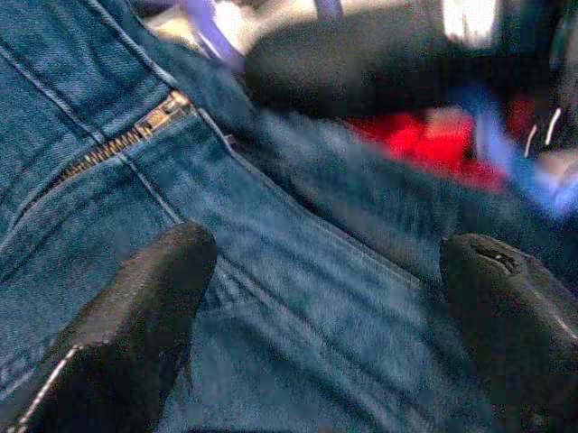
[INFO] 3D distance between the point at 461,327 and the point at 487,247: 22 millimeters.
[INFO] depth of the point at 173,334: 72 millimeters.
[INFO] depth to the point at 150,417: 64 millimeters.
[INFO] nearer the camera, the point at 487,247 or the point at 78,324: The point at 78,324.
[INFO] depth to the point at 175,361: 71 millimeters.
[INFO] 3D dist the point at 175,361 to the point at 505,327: 64 millimeters.
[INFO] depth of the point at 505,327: 70 millimeters.
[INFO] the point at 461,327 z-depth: 90 millimeters.
